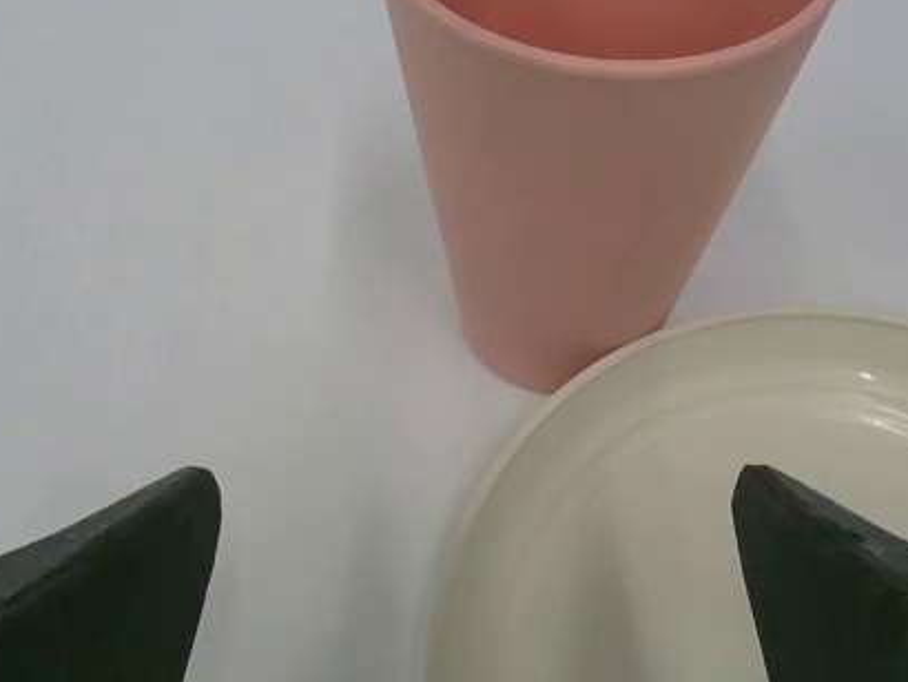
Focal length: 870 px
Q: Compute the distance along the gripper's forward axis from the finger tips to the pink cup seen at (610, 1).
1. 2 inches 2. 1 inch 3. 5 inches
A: 3
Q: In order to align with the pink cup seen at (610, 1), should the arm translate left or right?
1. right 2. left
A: 1
